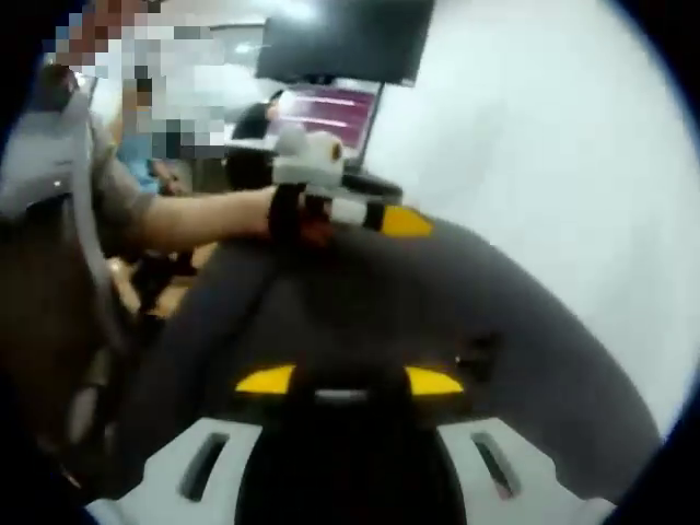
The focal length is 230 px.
- How far off is the surface at (435,200) from whoever took this picture? Measure in mm. Number only.
= 1025
- Distance of the surface at (311,316) from camera < 380 mm? (yes/no)
= yes
- What is the distance between the camera and the surface at (435,358)? Measure in mm. Number only.
= 172
- Could you figure out which of the surface at (361,253) and the surface at (384,116) is farther away?
= surface at (384,116)
